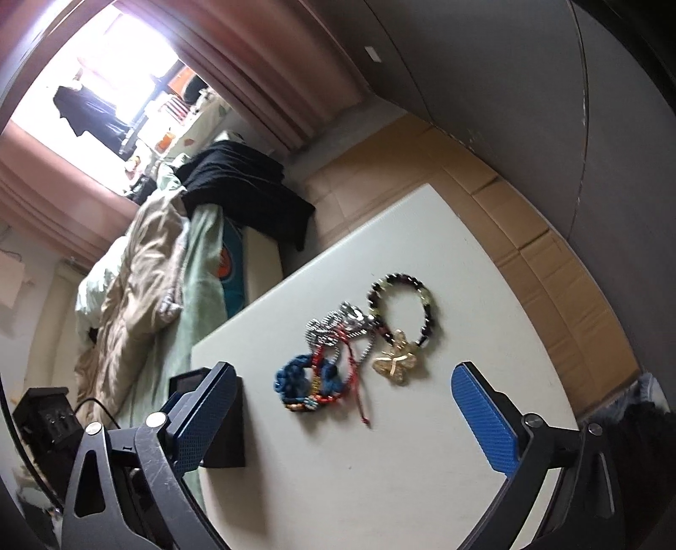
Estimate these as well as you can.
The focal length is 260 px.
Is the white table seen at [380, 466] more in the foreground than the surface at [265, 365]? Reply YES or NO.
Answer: YES
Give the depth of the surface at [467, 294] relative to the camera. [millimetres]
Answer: 188
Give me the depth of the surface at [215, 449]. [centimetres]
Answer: 21.7
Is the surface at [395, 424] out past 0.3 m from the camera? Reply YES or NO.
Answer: NO
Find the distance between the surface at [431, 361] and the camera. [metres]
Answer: 0.186
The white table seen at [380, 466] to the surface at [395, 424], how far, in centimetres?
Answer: 3.7
